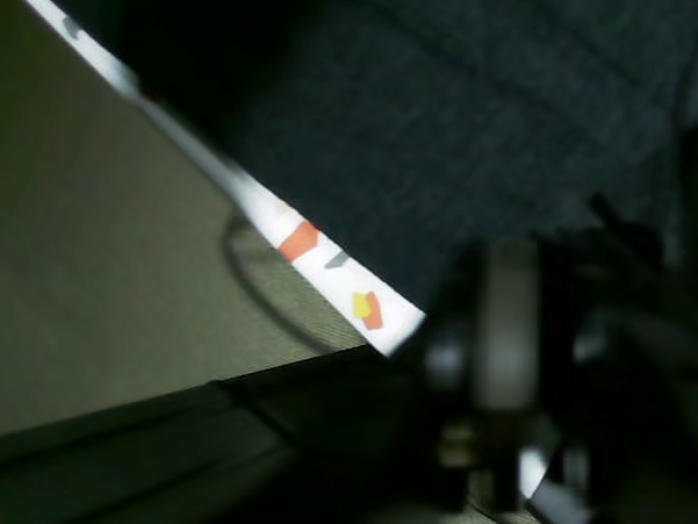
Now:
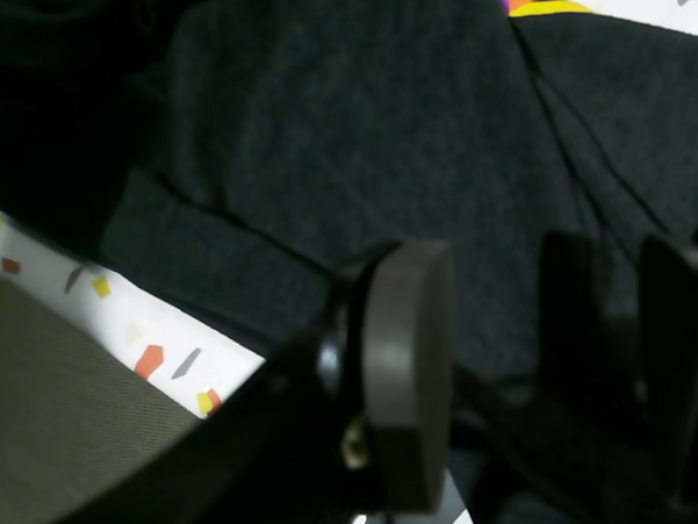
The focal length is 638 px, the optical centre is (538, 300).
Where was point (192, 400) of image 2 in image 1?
[345, 298]
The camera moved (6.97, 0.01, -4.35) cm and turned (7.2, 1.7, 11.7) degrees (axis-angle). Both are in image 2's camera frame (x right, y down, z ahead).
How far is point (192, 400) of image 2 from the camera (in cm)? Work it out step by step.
In image 1: (345, 298)
Lens distortion: small
Corrected for the turn = (345, 298) rotated by (-7.2, -1.7, -11.7) degrees = (334, 421)
Disparity in x = 334 - 192 = 142 px
Pixels from centre = 334 - 538 = -204 px
Depth = (focal length * move right - pixels from centre * move ahead) / disparity = (638 * 6.97 - (-204) * (-4.35)) / 142 = (4446.86 - 887.4) / 142 = 3559.46 / 142 = 25.1 cm
